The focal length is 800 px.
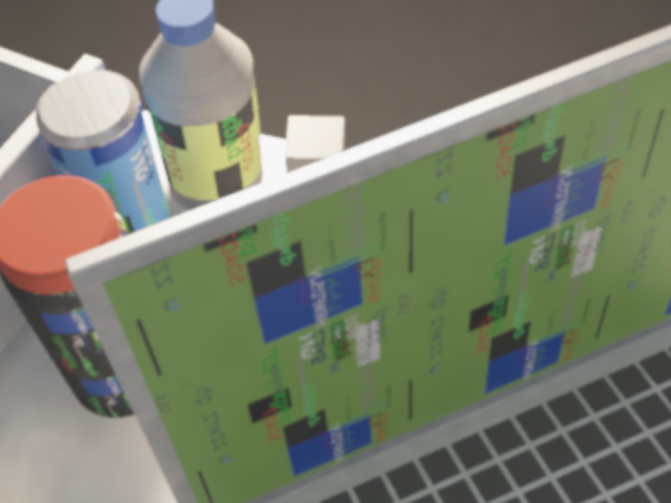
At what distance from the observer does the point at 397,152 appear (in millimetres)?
286

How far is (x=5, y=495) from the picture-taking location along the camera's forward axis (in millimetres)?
413

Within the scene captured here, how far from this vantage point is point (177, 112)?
45.3 cm

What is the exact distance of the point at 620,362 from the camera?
452 mm

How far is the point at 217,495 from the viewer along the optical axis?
1.236ft

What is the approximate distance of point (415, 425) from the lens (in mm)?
415

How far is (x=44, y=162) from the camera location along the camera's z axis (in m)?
0.44
